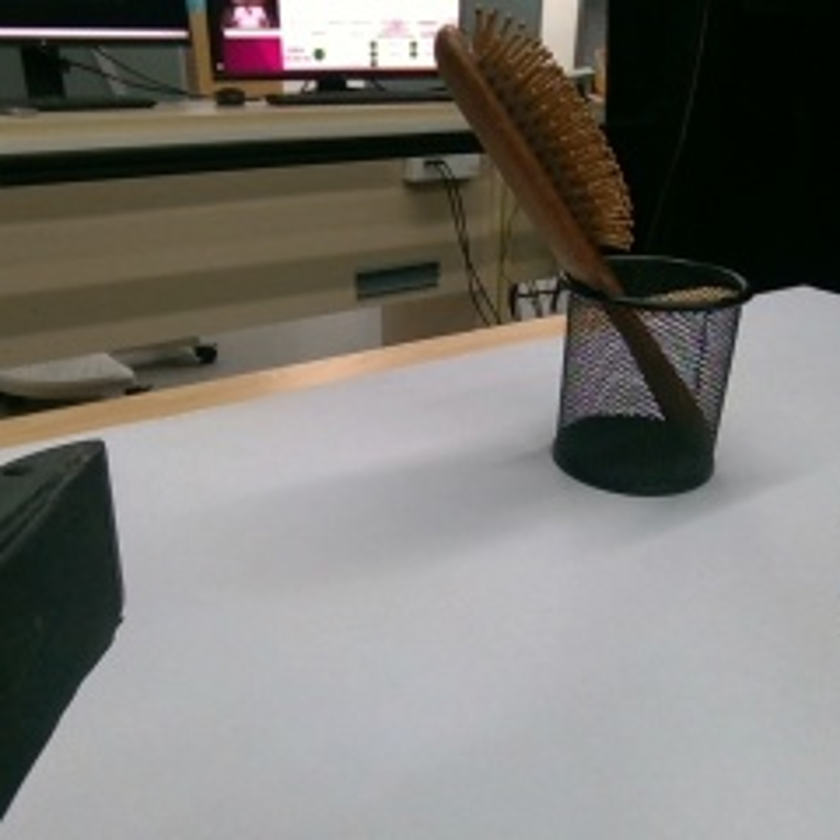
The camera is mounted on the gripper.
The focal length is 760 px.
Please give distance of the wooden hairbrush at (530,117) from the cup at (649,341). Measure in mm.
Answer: Around 109 millimetres
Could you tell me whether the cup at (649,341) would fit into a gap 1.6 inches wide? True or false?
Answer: False
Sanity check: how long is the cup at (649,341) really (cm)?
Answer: Around 12.6 centimetres
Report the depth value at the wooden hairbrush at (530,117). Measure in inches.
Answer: Around 12.2 inches
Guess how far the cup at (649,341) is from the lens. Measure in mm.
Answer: Around 338 millimetres
